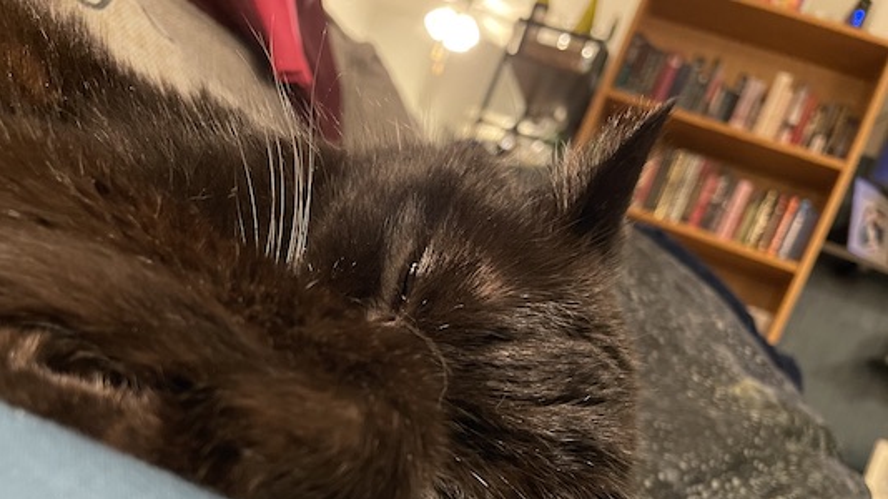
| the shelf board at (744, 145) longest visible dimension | 0.69 metres |
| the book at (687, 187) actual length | 0.20 metres |
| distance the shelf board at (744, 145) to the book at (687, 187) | 0.19 metres |
